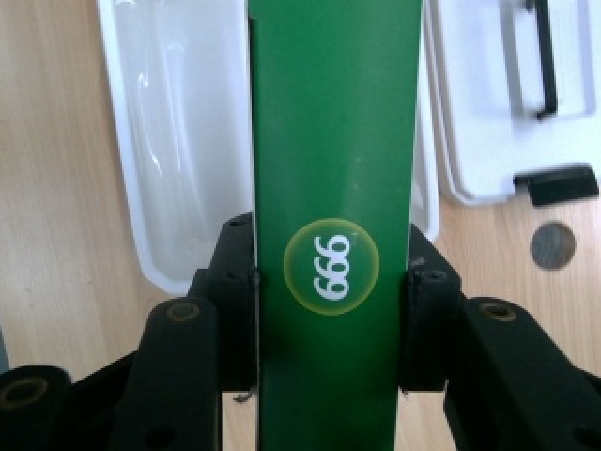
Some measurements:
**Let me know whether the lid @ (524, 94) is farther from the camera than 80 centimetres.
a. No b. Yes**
a.

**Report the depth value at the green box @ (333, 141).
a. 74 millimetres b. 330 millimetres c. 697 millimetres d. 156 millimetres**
a.

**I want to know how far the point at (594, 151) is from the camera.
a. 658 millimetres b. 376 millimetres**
b.

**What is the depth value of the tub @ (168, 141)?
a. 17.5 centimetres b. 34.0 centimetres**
b.

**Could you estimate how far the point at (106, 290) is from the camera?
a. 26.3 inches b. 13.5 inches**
b.

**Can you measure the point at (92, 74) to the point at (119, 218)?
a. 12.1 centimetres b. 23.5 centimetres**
a.

